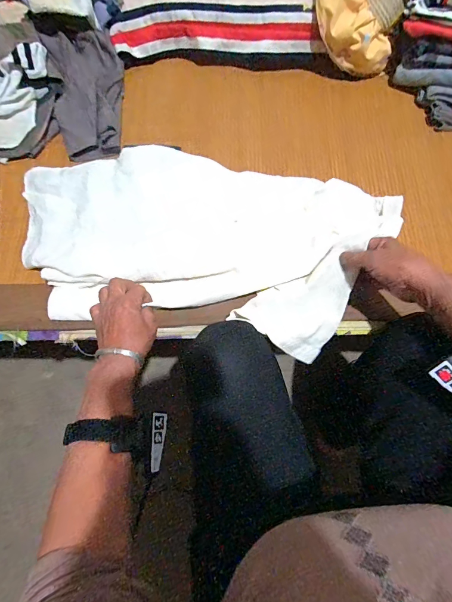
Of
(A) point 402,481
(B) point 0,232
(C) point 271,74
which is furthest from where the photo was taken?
(C) point 271,74

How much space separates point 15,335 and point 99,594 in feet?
1.223

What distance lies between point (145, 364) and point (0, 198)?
41.7cm

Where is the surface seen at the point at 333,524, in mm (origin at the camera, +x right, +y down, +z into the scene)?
(87, 181, 270)

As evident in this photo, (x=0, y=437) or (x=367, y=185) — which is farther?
(x=0, y=437)

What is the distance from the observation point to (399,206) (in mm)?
530

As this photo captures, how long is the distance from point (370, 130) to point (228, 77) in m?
0.279

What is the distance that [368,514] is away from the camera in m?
0.272

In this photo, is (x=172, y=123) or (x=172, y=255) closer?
(x=172, y=255)

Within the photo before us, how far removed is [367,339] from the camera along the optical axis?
49.8 cm

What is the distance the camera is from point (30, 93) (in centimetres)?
58.6

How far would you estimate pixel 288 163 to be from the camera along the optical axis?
59.3 cm

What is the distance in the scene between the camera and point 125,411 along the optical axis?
1.178ft

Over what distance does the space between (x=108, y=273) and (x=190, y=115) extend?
1.125ft

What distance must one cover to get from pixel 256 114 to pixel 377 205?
27.5 cm

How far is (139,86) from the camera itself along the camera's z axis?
2.002 ft

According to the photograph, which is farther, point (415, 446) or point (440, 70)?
point (440, 70)

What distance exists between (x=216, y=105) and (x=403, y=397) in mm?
583

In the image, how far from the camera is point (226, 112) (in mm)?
609

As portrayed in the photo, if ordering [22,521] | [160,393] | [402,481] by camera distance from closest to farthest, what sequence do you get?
1. [160,393]
2. [402,481]
3. [22,521]

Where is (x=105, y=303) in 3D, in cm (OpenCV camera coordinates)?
(-16.1, 0.4, 44.4)

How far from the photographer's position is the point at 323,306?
1.555 ft

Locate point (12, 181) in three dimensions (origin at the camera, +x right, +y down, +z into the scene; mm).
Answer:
(-368, -207, 576)
